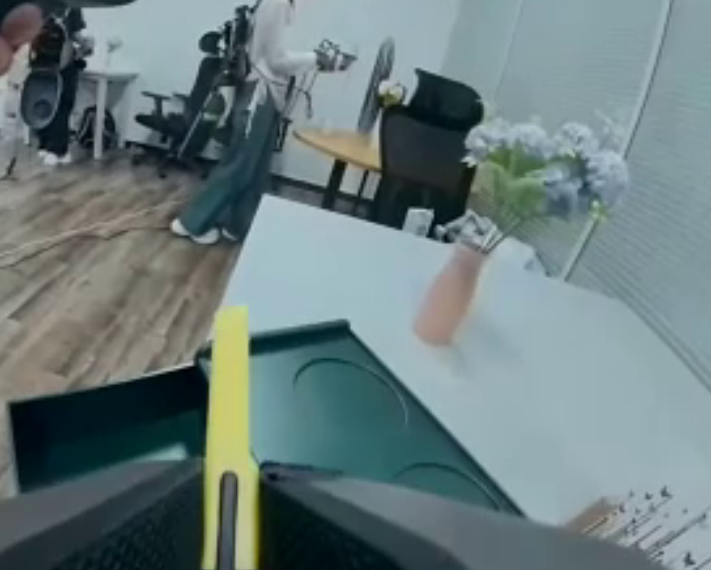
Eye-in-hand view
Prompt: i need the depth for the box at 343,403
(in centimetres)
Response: Somewhere near 27.9 centimetres.

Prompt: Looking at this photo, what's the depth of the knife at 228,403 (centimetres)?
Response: Roughly 12.0 centimetres from the viewpoint.

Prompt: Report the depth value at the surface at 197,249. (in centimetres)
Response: Somewhere near 216.6 centimetres.

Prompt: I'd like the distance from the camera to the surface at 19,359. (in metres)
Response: About 1.026 metres.

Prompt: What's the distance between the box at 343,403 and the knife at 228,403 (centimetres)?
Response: Somewhere around 16.8 centimetres.

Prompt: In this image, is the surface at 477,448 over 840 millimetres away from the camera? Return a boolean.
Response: false

